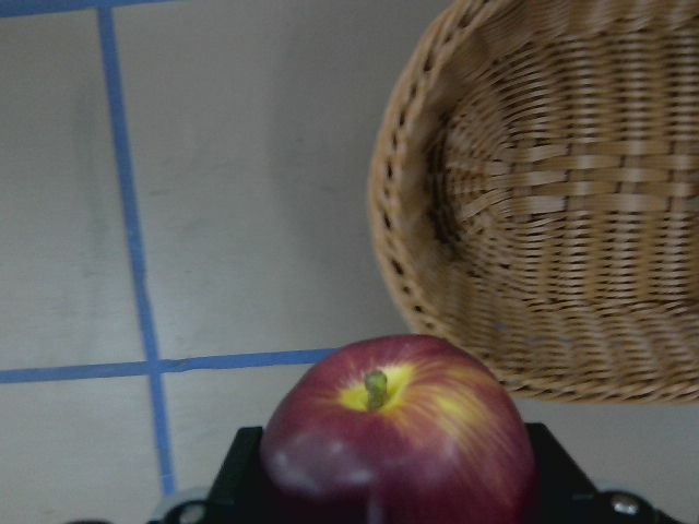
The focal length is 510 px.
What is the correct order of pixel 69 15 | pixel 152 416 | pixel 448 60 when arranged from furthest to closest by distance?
1. pixel 152 416
2. pixel 69 15
3. pixel 448 60

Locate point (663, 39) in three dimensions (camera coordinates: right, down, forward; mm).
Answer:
(186, -133, 302)

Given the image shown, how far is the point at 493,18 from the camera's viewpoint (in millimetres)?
249

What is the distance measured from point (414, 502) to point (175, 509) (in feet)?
0.18

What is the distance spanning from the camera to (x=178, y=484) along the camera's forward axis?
0.37 metres

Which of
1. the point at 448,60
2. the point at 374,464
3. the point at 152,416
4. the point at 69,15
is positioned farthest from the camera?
the point at 152,416

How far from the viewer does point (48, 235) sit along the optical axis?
0.33 metres

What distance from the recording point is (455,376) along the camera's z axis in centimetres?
14.7

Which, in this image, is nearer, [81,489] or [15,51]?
[15,51]

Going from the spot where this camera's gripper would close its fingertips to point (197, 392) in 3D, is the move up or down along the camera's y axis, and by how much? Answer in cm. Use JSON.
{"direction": "down", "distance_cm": 3.4}

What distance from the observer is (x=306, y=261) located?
337 millimetres

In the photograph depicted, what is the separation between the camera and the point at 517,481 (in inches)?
5.03

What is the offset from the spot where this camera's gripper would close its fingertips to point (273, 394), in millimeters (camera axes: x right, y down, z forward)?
(-67, 36, 197)

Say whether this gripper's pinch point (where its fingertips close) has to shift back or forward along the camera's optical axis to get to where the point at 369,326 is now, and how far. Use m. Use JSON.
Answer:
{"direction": "forward", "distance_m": 0.186}

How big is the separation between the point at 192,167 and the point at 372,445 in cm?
24.7

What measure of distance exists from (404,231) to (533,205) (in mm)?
102

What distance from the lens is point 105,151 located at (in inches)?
12.70

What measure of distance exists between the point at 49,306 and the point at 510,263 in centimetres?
30.9

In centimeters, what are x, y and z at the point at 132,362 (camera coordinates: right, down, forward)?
(-15.2, 7.0, 35.2)

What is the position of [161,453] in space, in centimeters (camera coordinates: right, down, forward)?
(-13.8, 13.8, 36.6)

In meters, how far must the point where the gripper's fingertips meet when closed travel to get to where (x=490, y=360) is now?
0.14

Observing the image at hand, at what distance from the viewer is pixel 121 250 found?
0.34 metres

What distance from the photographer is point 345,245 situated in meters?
0.34

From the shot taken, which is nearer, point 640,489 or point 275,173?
point 275,173

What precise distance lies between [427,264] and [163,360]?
0.640 ft

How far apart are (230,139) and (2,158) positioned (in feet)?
0.48

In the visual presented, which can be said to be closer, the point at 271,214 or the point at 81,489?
the point at 271,214
